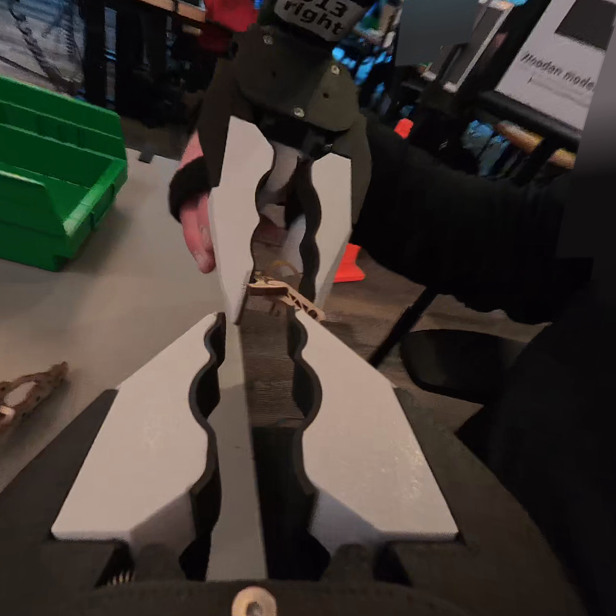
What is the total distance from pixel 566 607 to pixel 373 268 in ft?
7.281

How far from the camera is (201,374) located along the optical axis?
9.4cm

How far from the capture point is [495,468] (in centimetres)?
26.1

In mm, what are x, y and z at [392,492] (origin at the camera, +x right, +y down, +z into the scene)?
(15, 34, 68)

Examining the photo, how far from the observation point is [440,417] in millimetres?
1512

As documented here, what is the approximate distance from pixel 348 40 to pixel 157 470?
4.956 meters

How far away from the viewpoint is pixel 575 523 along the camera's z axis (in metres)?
0.212

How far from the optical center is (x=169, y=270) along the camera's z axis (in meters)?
0.441

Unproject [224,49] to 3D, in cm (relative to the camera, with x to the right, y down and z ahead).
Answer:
(-48.5, -138.6, 219.7)

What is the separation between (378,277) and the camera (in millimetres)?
2192

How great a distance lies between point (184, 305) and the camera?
40.6 centimetres

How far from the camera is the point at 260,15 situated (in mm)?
223

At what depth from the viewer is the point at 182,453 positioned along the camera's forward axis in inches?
2.76

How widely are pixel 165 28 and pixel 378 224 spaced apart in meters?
1.530

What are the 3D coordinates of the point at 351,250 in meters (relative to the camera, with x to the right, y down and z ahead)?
(0.194, -0.263, 1.941)
